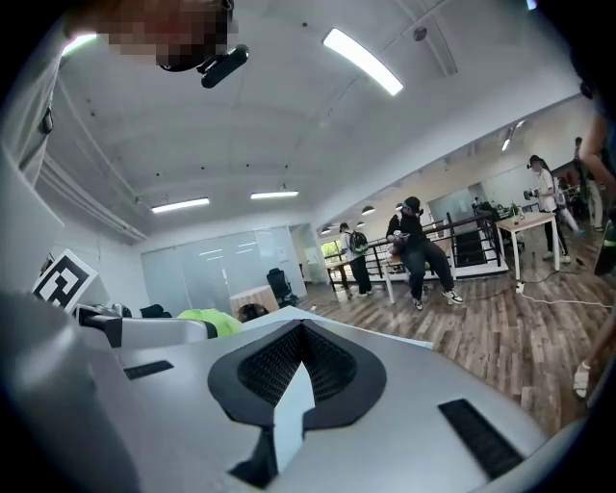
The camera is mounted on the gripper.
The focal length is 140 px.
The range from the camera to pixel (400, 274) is 9.8 ft.
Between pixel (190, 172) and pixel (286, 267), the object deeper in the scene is pixel (286, 267).
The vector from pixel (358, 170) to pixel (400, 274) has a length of 8.6 ft.
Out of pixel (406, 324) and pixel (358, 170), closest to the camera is pixel (406, 324).
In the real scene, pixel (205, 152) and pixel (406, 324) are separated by 14.0 ft, point to point.
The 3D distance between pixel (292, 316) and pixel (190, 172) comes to 11.8 ft.
